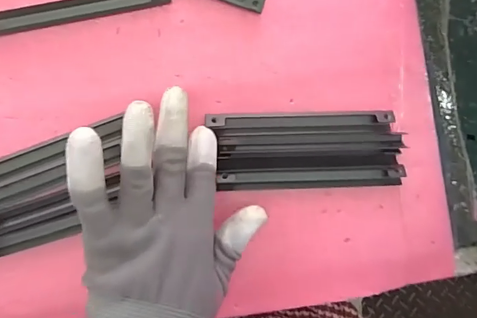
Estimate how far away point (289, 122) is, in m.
0.312
